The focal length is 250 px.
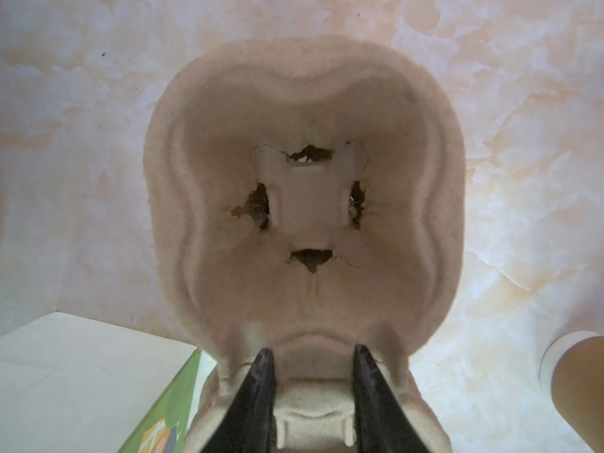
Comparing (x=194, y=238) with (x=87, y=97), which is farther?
(x=87, y=97)

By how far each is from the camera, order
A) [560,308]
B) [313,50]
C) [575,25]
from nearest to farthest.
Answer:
[313,50] < [575,25] < [560,308]

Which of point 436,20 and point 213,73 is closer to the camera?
point 213,73

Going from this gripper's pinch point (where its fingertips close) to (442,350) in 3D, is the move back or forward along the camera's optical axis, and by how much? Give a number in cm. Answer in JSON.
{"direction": "forward", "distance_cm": 9.4}

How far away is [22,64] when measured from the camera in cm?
17.3

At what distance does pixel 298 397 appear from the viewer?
90 millimetres

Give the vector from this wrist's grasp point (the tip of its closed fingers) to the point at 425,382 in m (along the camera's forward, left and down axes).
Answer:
(0.098, -0.091, 0.065)

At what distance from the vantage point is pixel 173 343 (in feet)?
0.635

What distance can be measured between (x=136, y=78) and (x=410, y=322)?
0.691ft

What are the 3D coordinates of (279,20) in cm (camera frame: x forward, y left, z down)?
(16.2, 1.4, -12.7)

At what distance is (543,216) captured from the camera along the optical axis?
0.173 metres

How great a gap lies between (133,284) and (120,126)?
0.341ft

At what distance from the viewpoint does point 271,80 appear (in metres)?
0.080

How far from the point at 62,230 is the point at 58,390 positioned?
10.3 cm

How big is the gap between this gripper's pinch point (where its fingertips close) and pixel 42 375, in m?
0.147

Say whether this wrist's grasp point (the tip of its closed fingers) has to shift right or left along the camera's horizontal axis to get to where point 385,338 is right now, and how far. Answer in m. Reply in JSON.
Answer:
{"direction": "right", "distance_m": 0.026}

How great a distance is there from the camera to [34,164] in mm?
182

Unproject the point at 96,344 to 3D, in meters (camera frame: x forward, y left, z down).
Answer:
(0.174, 0.132, 0.071)

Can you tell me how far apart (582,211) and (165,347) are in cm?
31.0

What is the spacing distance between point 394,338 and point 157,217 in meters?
0.090

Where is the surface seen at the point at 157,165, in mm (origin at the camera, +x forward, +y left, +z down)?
(85, 47, -19)

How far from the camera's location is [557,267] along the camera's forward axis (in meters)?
0.178

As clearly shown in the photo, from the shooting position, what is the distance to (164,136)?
0.275 ft

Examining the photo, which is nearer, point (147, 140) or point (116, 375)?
point (147, 140)

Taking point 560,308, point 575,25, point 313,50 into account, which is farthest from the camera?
point 560,308

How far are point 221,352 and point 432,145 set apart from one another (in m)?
0.098

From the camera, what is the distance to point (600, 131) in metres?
0.163
